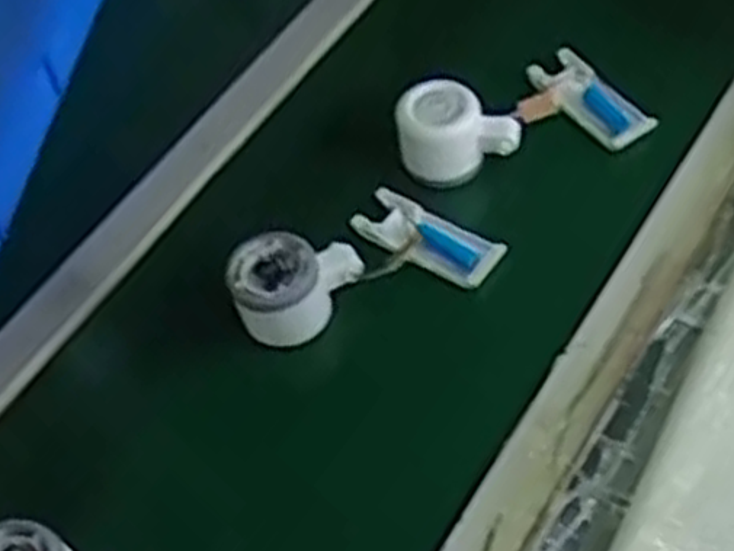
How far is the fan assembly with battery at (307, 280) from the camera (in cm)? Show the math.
Endpoints: (245, 329), (504, 244)
True span ≈ 18.2 cm
Span in pixels = √((504 − 245)² + (329 − 244)²) = 273 px
Focal length ≈ 1040 px
Depth = focal length × true span / span in pixels = 1040 × 18.2 / 273 = 69.3 cm
